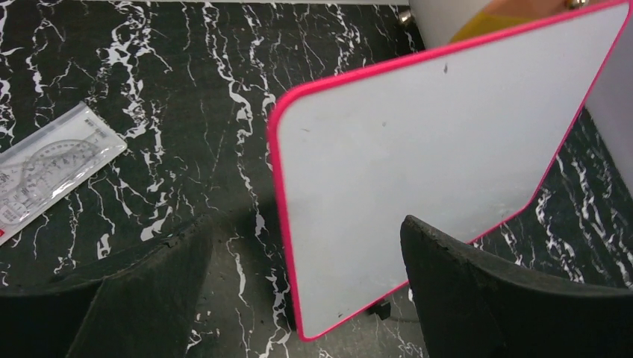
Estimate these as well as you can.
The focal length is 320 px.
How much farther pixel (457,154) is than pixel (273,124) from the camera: 122mm.
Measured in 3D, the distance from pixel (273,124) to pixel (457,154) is 202mm.
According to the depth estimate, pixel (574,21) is 283mm from the camera.
